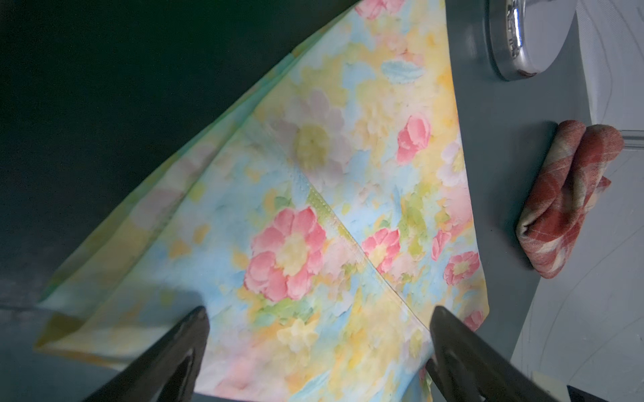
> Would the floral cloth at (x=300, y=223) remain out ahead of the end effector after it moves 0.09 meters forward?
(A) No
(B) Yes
(A) No
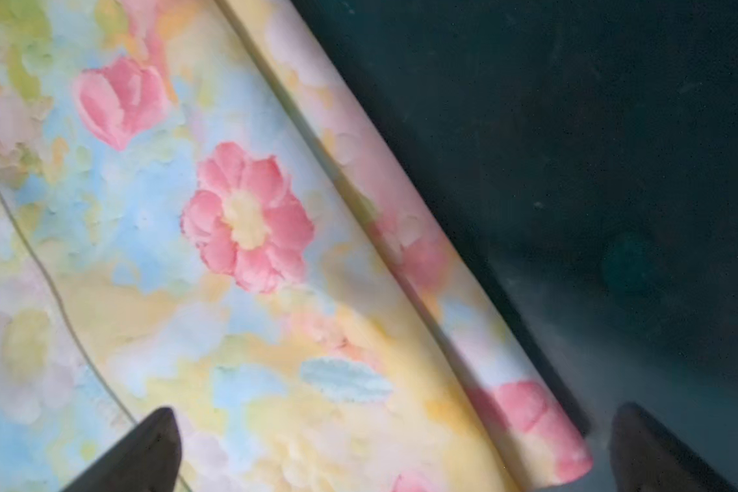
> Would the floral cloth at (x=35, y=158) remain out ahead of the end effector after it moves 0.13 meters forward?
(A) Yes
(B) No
(B) No
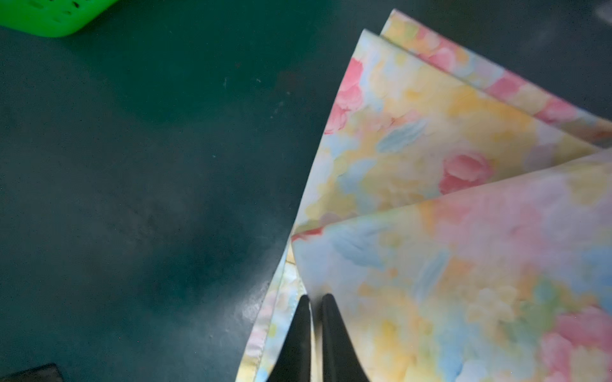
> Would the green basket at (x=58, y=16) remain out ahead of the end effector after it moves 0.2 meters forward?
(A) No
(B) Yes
(A) No
